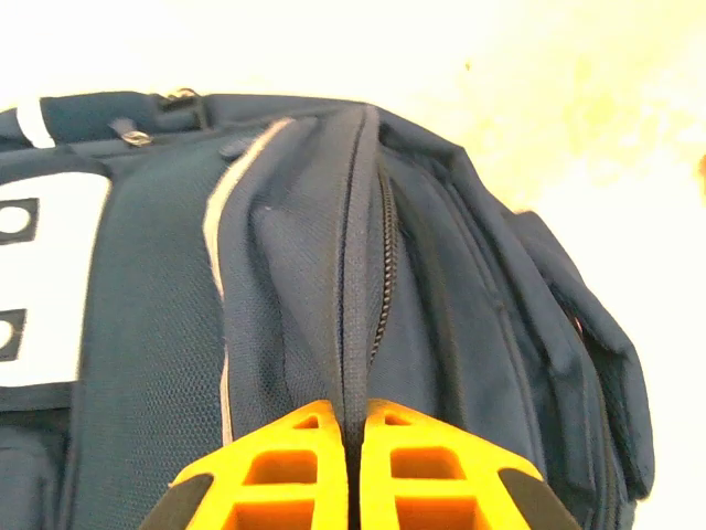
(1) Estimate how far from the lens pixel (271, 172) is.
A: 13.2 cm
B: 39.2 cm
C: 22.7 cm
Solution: A
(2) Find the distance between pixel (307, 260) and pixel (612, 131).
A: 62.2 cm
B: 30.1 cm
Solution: B
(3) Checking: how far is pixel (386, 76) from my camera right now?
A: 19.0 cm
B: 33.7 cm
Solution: B
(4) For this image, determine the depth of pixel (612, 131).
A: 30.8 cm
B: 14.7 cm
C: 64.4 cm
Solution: A
